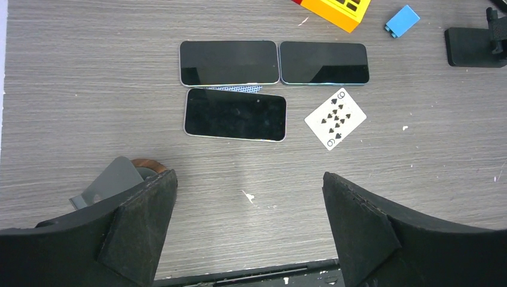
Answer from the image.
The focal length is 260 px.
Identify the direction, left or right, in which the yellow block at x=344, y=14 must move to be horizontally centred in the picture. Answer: left
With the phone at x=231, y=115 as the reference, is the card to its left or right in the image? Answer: right
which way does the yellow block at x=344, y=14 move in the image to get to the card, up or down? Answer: down
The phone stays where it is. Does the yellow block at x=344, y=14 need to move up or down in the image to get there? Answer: down
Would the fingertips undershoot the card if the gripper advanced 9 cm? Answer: yes
